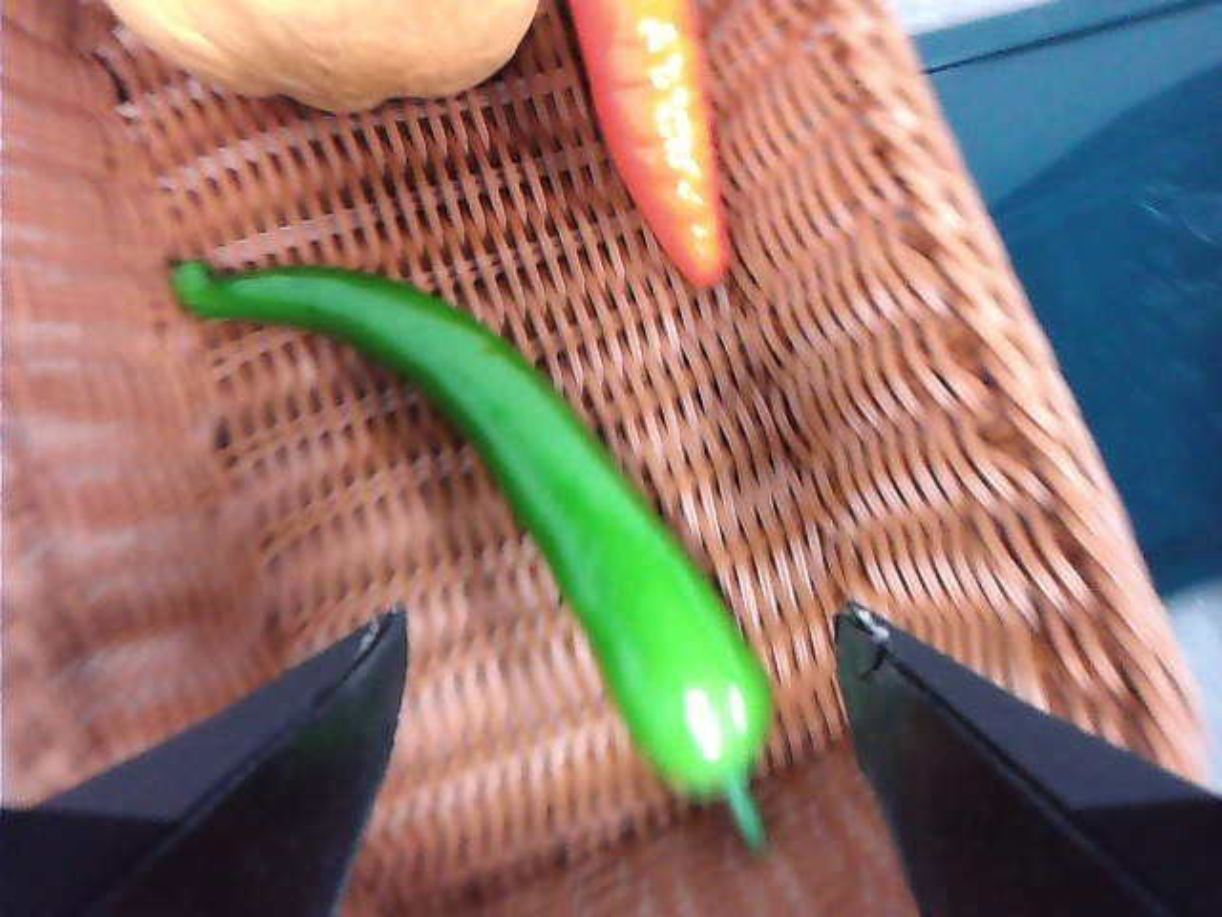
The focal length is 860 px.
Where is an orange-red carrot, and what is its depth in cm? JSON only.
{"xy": [659, 119], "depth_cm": 19.7}
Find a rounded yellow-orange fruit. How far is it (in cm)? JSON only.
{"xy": [337, 42], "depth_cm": 18.2}
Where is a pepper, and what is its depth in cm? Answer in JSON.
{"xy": [508, 438], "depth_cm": 18.6}
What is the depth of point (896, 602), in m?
0.199
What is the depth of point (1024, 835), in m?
0.084
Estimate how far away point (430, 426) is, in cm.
21.3
